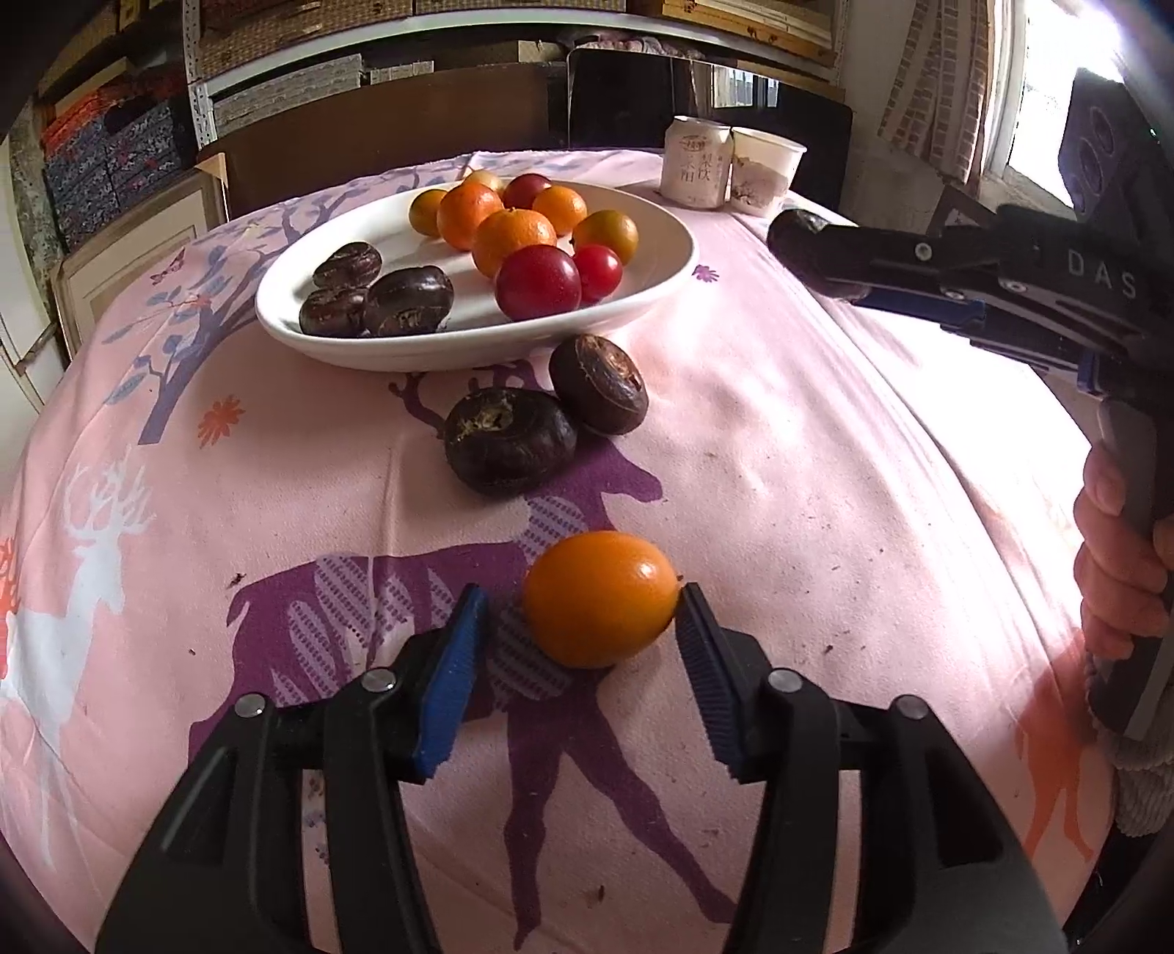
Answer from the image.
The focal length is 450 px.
Suppose the image is rotated 180 degrees. Which of the cherry tomato located at (536, 282) or the orange located at (601, 594) would end up nearer the top edge? Return JSON.
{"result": "the orange"}
Using screen coordinates where y increases downward, is the dy needed to move a cursor from the cherry tomato located at (536, 282) to the dark brown wrinkled fruit located at (507, 439) positive or negative? Return JSON.
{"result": "positive"}
